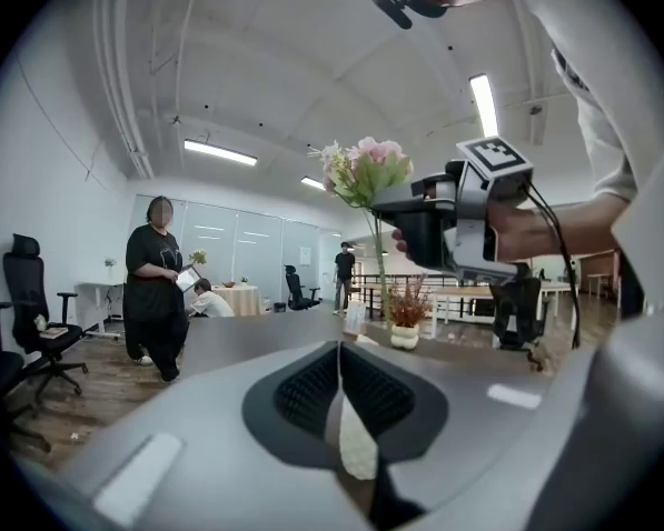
- How far away from the viewer does the flowers at (x=365, y=169) sit, in m?
- approximately 0.21 m
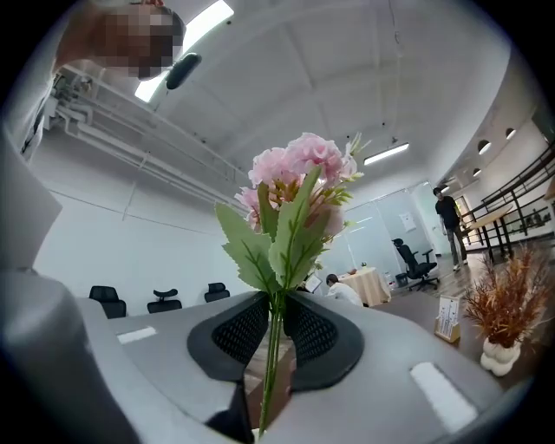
- How far away from the viewer does the point at (x=179, y=192) sit, in m?
- approximately 2.20 m
